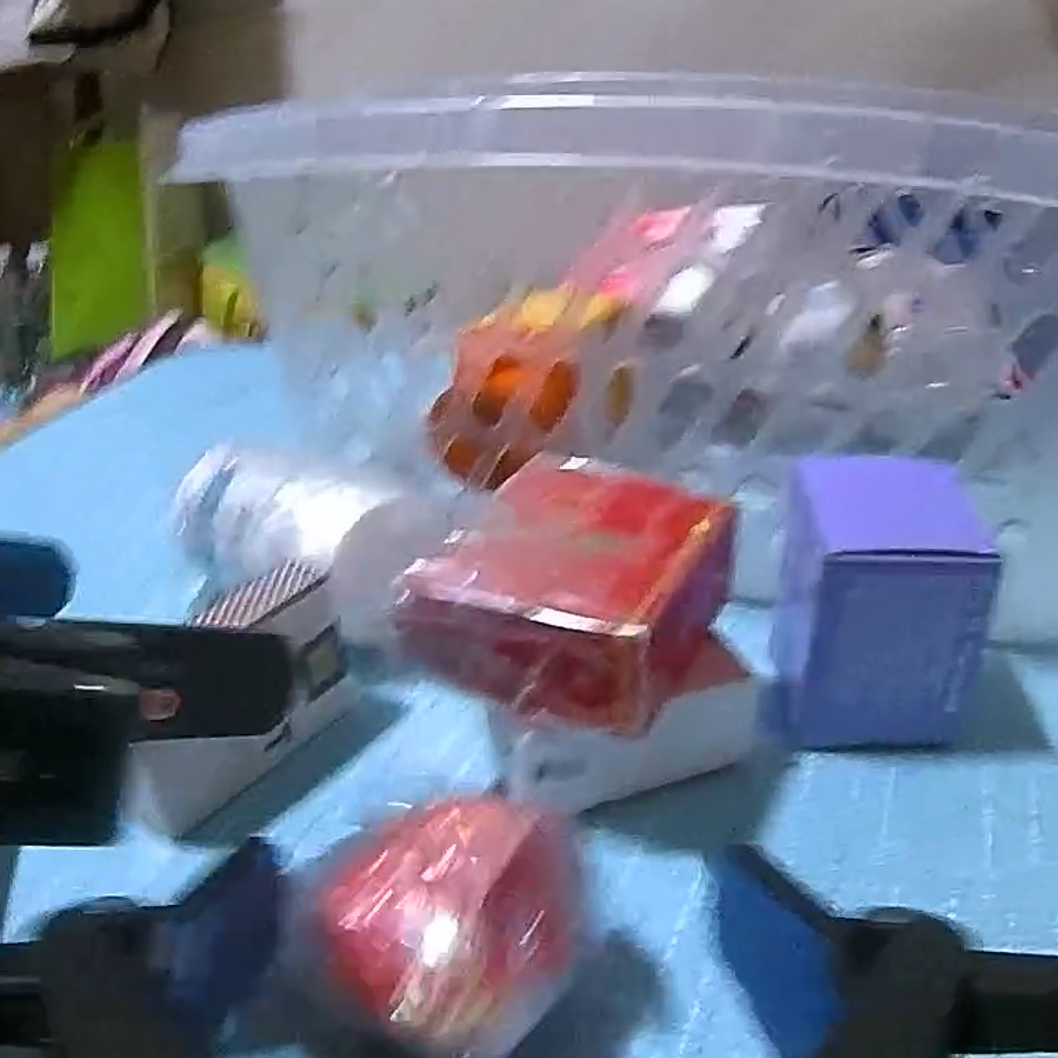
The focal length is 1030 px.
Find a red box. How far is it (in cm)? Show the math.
Location: (586, 589)
Endpoints: (438, 555), (707, 631)
Apparent span = sqrt((707 - 438)^2 + (631 - 555)^2) = 280 px
Real span: about 5.2 cm
Depth = focal length * real span / apparent span = 1030 * 5.2 / 280 = 19.1 cm
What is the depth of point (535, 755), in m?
0.190
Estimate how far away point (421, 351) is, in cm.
26.2
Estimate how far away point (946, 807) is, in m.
0.194
